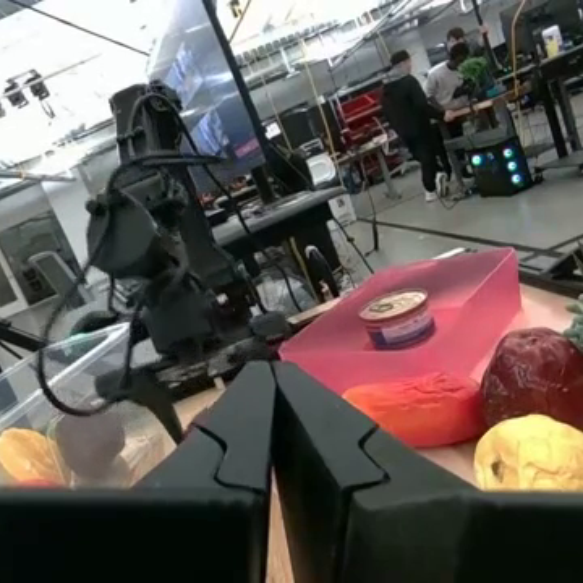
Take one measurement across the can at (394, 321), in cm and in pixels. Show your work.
Physical span: about 7.4 cm
Endpoints: (366, 331), (428, 310)
Span in the image = sqrt((428 - 366)^2 + (331 - 310)^2) = 65 px
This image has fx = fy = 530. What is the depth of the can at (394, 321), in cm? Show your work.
Depth = focal length * physical span / span in the image = 530 * 7.4 / 65 = 60.3 cm
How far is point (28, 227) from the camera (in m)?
4.516
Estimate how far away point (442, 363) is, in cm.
47.2
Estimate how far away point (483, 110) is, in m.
4.272
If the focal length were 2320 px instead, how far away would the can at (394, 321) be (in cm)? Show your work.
Depth = focal length * physical span / span in the image = 2320 * 7.4 / 65 = 264.1 cm
